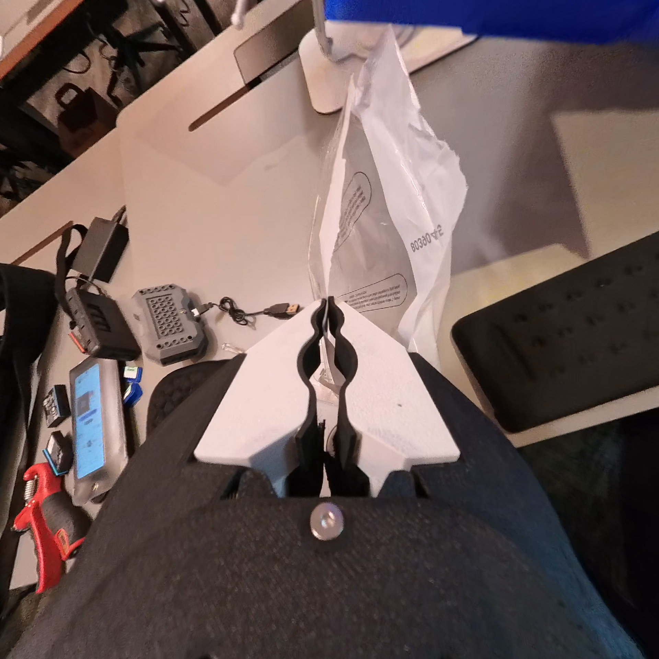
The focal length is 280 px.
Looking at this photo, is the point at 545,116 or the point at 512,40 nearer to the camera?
the point at 545,116

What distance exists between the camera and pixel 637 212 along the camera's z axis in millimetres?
236

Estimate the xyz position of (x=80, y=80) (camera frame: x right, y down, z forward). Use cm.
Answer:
(-203.9, -203.9, 226.1)

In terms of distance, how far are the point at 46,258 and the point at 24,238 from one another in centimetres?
11.7

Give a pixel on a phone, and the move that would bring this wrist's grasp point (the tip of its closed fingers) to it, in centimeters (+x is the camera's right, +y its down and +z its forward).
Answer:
[92, 413], offset (-33.4, 13.4, 23.8)

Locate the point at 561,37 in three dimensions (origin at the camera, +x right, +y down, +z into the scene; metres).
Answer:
(0.104, -0.131, 0.124)

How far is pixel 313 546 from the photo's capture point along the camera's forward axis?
46 millimetres

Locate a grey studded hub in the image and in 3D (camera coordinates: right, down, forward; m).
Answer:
[169, 321], at (-0.190, -0.010, 0.329)

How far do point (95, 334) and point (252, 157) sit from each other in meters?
0.325

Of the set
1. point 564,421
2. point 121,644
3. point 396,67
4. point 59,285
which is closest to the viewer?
point 121,644

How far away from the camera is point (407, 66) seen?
1.127 ft

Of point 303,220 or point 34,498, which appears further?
point 34,498

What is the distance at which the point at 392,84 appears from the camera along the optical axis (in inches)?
5.11

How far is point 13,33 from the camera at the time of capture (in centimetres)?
115.5

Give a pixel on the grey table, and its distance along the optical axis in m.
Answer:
(221, 199), 0.405 m

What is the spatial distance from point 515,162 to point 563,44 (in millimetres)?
140

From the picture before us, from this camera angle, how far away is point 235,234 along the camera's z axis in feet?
1.247

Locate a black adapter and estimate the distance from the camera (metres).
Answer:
[100,256], 0.451 metres

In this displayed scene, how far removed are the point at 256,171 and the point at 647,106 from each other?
0.419 metres

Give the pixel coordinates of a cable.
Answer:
(280,312)

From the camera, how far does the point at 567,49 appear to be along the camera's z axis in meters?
0.286

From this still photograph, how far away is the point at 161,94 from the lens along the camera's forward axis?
0.517 meters
